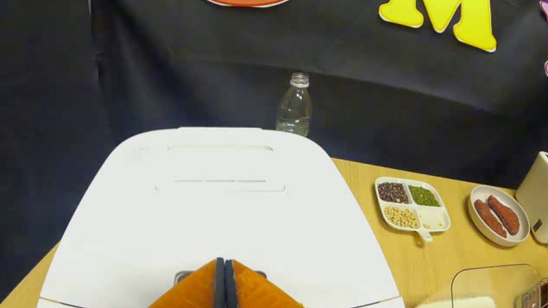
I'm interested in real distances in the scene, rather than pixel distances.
Between the point at x=336, y=188 and the point at x=99, y=90, the distance is 0.68 m.
The point at x=459, y=85 is at a depth of 0.59 m.
From the lens, the point at x=418, y=75 is about 0.60 m away.
The segment joining the point at x=91, y=152 and the point at x=459, y=85 has a length of 1.04 m.
Between the point at x=361, y=260 and the point at x=336, y=188, the one lying at greater depth is the point at x=336, y=188.
The distance from the camera to the point at x=99, y=90 is 0.61 m.
